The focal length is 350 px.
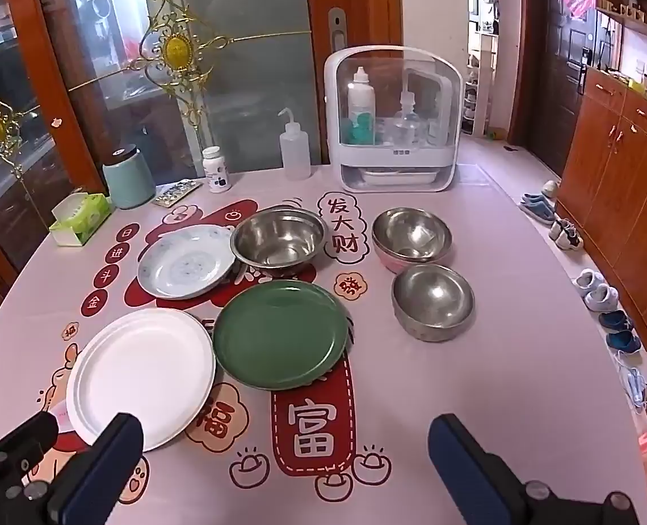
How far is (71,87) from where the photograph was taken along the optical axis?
2.033 feet

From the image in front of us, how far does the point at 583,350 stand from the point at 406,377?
30.2 cm

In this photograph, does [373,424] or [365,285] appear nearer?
[373,424]

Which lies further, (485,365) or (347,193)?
(347,193)

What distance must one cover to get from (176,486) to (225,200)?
1.876 feet

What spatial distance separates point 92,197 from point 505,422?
0.91 meters

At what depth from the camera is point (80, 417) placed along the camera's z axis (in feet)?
1.09

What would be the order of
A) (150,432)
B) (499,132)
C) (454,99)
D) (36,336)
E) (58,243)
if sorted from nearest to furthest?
1. (150,432)
2. (36,336)
3. (454,99)
4. (58,243)
5. (499,132)

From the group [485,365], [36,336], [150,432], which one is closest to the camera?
[150,432]

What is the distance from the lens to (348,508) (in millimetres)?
283

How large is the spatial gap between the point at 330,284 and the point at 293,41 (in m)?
0.55

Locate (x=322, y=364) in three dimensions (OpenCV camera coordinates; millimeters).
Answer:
(-1, 120, 399)

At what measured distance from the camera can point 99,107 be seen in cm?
68.1

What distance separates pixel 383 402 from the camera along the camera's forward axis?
1.229ft

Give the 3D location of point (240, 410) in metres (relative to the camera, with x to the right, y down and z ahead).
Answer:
(-0.095, 0.172, 0.368)

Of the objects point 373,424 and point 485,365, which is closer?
point 373,424

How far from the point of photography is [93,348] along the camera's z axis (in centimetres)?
41.8

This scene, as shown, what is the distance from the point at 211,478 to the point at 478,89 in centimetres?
341.2

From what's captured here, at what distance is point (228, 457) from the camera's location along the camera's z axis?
32.5 cm

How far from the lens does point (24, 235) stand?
912 mm

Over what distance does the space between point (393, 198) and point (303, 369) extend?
0.43 m

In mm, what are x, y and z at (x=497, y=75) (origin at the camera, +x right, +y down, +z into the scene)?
(1632, -1783, 2595)

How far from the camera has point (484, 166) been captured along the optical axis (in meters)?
2.44
